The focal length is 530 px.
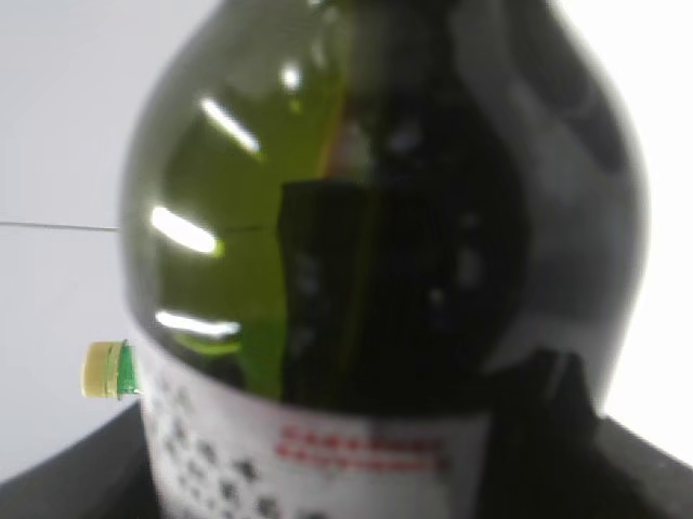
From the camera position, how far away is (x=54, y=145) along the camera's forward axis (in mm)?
412

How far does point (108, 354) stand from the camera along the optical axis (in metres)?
0.288

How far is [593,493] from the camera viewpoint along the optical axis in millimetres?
72

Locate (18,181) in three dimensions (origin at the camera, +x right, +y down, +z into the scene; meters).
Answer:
(-0.255, -0.049, 0.414)

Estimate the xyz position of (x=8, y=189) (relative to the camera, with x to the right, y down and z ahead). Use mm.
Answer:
(-263, -42, 413)

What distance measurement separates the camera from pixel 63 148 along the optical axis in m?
0.414

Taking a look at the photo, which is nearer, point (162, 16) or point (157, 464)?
point (157, 464)

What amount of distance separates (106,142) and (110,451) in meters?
0.391

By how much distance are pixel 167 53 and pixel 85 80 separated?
0.064 meters

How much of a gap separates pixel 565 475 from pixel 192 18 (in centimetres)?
40.9

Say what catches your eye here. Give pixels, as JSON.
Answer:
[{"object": "red wine", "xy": [390, 216]}]

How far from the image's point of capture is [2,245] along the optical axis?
1.382 feet

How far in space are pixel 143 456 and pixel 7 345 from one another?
0.448 meters

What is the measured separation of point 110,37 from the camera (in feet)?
1.299

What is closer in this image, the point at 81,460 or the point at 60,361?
the point at 81,460

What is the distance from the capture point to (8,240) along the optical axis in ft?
1.383

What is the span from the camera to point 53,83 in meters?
0.398
